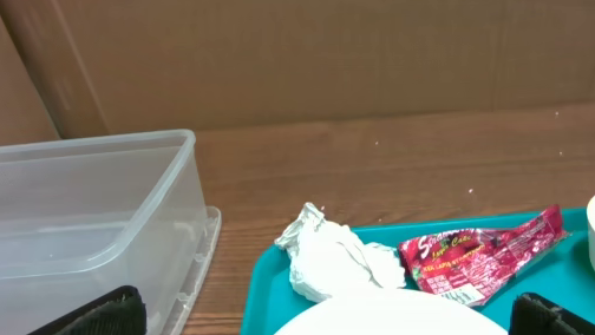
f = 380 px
Prompt: how far away is the spot at column 449, row 258 from the camera in this shot
No need to be exact.
Response: Around 12 inches.

Prompt: Which one is more in the foreground, the spot at column 440, row 194 or the spot at column 458, row 311?
Response: I'd say the spot at column 458, row 311.

Prompt: Which one is farther, camera-wise: the spot at column 190, row 184 or the spot at column 556, row 132?
Response: That would be the spot at column 556, row 132.

Prompt: Depth to the spot at column 374, row 163, please. No need to be exact.
Response: 19 inches from the camera.

Prompt: From the camera, how far is the spot at column 131, row 116? No need to be exact.
Response: Close to 27 inches.

